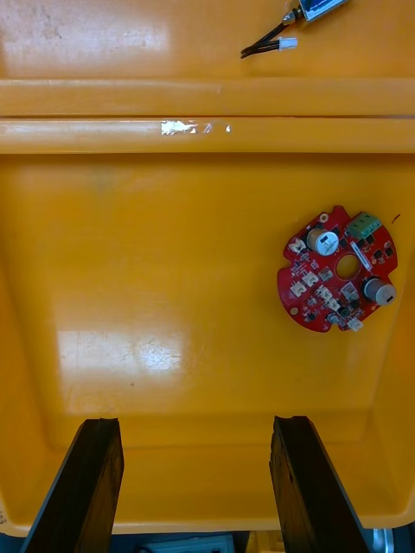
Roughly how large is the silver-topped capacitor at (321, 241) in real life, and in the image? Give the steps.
Real size: about 1.9 cm
Endpoints: (307, 238), (337, 246)
Apparent size = sqrt((337 - 307)^2 + (246 - 238)^2) = 31 px
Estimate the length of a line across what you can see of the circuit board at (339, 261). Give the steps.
Real size: about 9.1 cm
Endpoints: (306, 328), (364, 212)
Apparent size = sqrt((364 - 306)^2 + (328 - 212)^2) = 130 px
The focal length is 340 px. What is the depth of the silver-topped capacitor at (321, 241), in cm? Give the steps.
Distance = focal length * real size / apparent size = 340 * 1.9 / 31 = 20.8 cm
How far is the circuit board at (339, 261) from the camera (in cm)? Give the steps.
Distance = focal length * real size / apparent size = 340 * 9.1 / 130 = 23.8 cm
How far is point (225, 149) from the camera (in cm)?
15.7
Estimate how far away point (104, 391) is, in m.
0.293
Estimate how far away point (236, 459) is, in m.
0.309
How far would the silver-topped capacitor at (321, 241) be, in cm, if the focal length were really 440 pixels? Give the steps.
Distance = focal length * real size / apparent size = 440 * 1.9 / 31 = 27.0 cm
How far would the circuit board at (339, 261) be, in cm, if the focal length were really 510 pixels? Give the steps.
Distance = focal length * real size / apparent size = 510 * 9.1 / 130 = 35.7 cm
